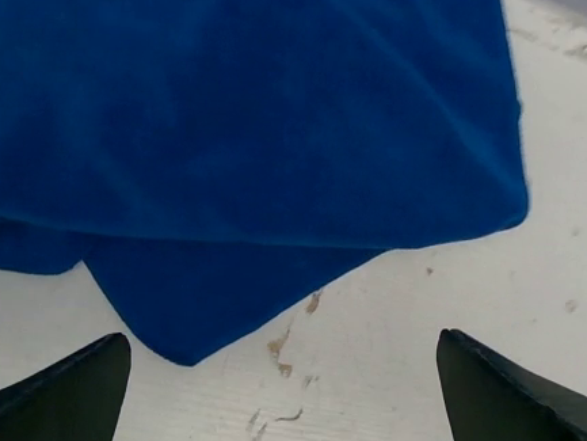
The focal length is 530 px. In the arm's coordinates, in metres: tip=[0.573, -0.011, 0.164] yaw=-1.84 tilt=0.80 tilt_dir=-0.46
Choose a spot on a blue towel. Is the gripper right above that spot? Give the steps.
Blue towel: pixel (224, 97)
Where the gripper would land: (244, 281)
Offset right in the image: about -0.012 m
Offset up in the image: about 0.088 m
Image right, in the arm's axes = (cos(yaw), sin(yaw)) = (cos(-1.84), sin(-1.84)) = (-0.266, -0.964)
Image up, in the arm's axes = (-sin(yaw), cos(yaw)) = (0.964, -0.266)
Move = offset right * image right + offset up * image up = -0.012 * (-0.266, -0.964) + 0.088 * (0.964, -0.266) = (0.088, -0.012) m
New position = tip + move = (0.573, -0.011) + (0.088, -0.012) = (0.661, -0.023) m
Distance to move = sqrt(0.088^2 + (-0.012)^2) = 0.089 m
Lined up (within 0.02 m)? 0.089 >= 0.02, so no
